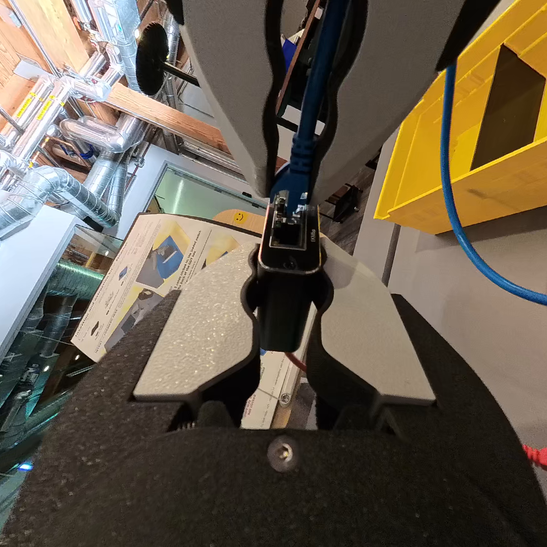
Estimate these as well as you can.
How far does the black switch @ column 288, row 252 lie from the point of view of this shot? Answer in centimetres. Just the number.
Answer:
9.6
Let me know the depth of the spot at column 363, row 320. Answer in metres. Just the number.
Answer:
0.082
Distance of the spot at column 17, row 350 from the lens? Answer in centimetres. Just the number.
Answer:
312.0
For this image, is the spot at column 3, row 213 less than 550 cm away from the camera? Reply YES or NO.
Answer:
YES.
